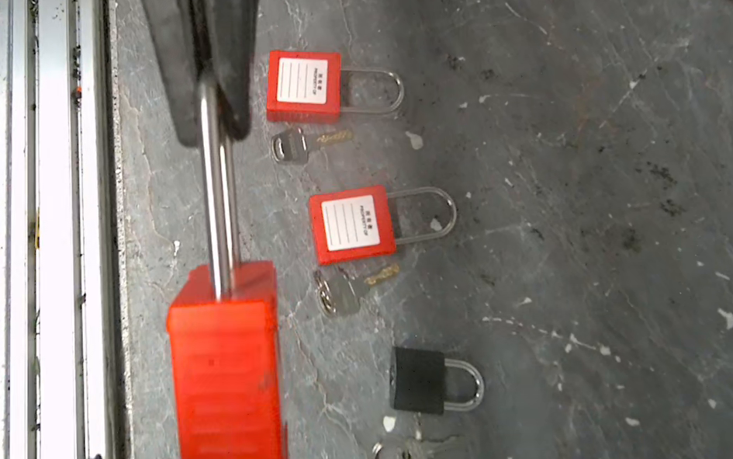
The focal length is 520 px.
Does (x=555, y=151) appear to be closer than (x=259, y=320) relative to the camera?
No

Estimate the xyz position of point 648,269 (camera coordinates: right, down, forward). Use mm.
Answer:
(158, 20, 360)

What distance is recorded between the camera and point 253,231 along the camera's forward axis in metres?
0.321

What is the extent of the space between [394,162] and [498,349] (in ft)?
0.389

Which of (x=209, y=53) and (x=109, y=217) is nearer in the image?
(x=209, y=53)

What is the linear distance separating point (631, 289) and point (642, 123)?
9.8cm

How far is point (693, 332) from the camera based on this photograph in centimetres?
35.9

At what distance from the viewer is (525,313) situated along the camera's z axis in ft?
1.127

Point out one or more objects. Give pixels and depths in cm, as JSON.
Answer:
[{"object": "small black padlock", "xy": [420, 380], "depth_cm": 31.7}, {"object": "metal rail", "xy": [43, 127], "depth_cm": 30.5}]

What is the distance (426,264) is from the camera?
13.28 inches

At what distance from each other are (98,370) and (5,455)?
6.8 cm

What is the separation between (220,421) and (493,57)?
32.0cm

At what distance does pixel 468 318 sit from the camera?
337 mm

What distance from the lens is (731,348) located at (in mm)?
362

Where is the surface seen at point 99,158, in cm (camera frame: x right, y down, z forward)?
(-17.4, -4.3, 31.0)

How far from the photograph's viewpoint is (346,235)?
1.018 feet

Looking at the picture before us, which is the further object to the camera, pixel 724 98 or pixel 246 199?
pixel 724 98

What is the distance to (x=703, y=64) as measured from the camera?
0.388m
